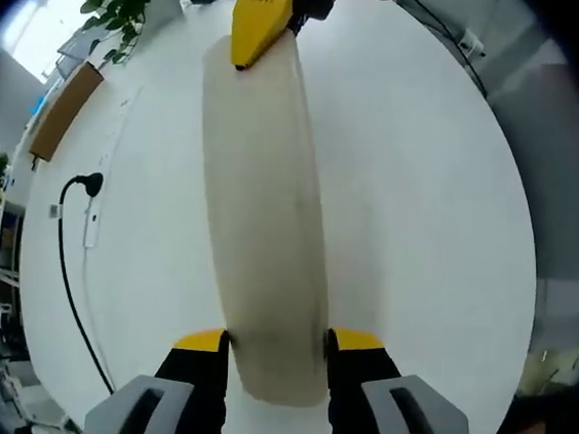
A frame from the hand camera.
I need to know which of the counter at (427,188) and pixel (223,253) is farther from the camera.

The counter at (427,188), it's more distant.

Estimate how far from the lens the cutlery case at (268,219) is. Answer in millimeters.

The camera is 101 millimeters from the cutlery case at (268,219).

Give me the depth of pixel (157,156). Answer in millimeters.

About 220 millimeters.

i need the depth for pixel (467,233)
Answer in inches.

6 inches from the camera.

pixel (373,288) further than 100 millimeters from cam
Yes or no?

yes

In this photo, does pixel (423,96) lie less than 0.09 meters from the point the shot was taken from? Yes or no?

no

